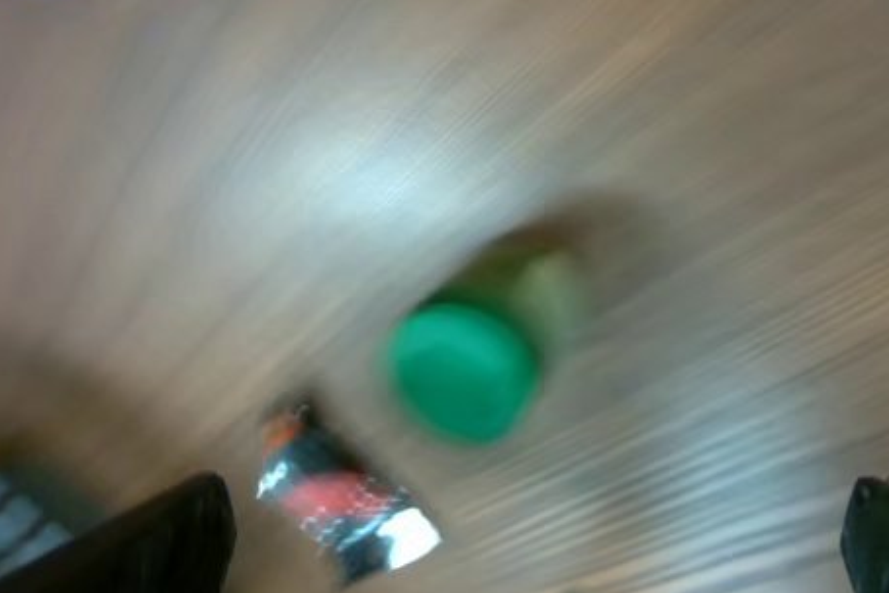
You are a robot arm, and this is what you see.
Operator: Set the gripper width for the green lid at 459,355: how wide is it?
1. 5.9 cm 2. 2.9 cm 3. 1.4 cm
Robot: 1
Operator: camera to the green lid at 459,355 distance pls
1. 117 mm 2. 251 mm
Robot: 2
